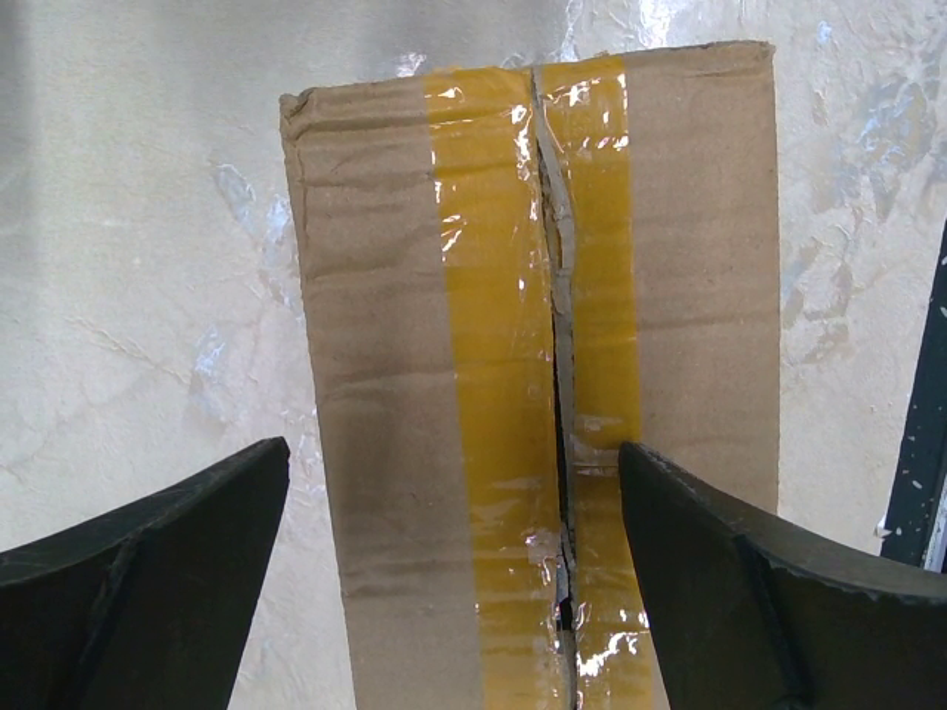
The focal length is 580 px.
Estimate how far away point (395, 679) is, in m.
0.15
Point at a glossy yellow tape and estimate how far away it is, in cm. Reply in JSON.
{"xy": [478, 110], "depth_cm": 12.3}
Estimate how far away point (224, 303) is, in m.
0.27
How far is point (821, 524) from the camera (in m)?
0.30
